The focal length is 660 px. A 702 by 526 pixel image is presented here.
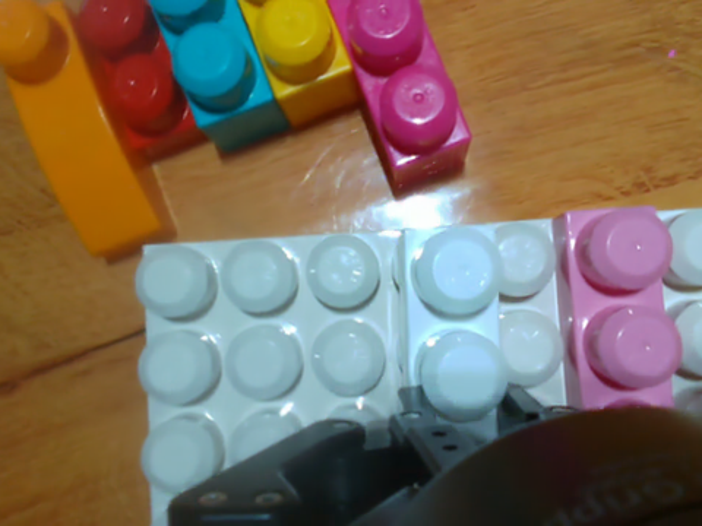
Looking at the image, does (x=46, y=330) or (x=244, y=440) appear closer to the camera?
(x=244, y=440)

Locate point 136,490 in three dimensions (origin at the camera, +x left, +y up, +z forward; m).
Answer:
(0.088, -0.094, 0.274)

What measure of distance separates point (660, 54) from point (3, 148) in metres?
0.28

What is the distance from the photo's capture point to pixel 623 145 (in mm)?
273

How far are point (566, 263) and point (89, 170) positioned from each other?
0.582ft

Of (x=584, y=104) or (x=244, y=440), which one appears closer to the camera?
(x=244, y=440)

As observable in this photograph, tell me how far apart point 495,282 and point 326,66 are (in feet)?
0.35

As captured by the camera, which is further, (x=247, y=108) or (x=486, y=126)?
(x=486, y=126)

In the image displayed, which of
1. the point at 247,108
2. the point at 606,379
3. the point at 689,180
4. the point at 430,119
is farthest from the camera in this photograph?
the point at 689,180

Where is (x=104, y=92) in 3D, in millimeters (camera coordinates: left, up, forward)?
(94, 65, 256)

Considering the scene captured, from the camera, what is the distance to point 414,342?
0.633 ft

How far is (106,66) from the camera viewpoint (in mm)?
262

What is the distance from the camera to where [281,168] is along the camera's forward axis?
0.925ft

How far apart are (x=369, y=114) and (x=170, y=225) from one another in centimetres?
9.5

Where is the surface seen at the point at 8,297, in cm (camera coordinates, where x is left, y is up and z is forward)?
(14.6, -1.5, 28.4)

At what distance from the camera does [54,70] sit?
25.0 centimetres

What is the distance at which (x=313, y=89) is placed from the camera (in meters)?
0.25

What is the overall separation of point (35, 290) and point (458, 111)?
0.625ft

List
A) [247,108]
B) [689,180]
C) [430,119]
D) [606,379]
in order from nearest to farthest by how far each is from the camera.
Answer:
[606,379], [430,119], [247,108], [689,180]

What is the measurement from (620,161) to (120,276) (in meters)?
0.21

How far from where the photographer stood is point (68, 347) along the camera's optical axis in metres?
0.28

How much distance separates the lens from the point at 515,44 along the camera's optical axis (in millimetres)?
279

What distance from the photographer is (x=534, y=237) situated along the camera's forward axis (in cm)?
20.0
